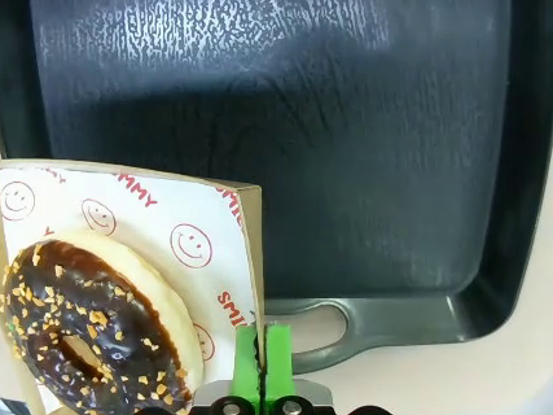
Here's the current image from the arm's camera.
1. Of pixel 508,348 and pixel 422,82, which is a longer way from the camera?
pixel 508,348
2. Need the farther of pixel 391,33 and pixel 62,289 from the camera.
pixel 391,33
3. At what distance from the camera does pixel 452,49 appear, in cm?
21.8 cm
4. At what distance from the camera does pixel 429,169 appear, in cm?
24.6 cm
